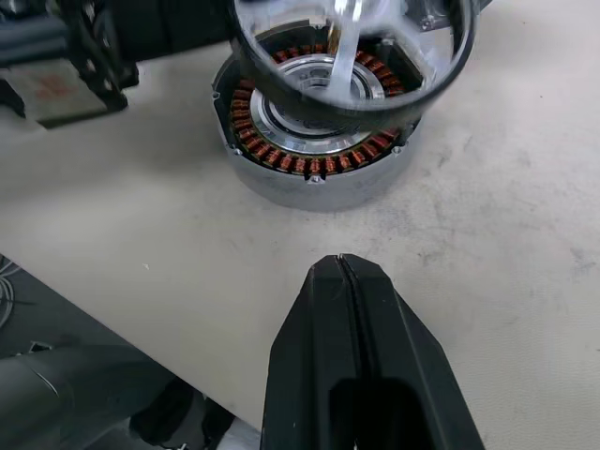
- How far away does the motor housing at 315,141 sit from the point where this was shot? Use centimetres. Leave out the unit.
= 14.9
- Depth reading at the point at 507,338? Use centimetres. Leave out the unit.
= 13.1
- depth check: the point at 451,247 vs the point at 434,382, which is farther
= point at 451,247
